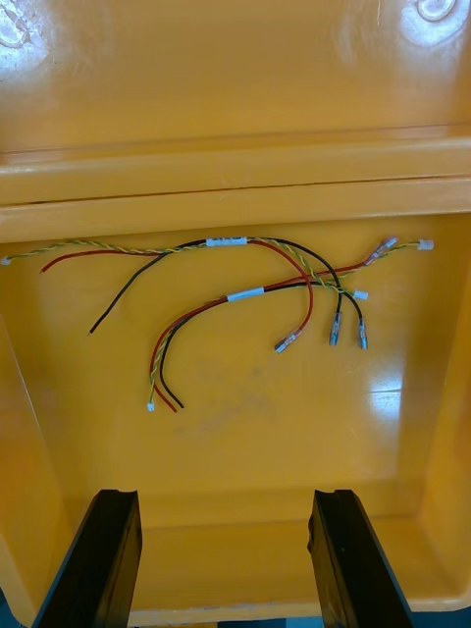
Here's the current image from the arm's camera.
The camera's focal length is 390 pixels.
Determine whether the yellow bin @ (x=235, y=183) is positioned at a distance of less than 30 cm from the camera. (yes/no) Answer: yes
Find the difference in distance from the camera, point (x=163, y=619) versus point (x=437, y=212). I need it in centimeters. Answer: 11.9
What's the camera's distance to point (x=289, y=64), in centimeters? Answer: 19.5
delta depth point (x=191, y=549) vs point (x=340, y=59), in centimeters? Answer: 12.5
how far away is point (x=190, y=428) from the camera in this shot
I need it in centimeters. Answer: 29.0
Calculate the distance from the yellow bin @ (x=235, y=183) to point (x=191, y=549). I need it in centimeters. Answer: 30.1
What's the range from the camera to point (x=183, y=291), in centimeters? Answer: 24.4
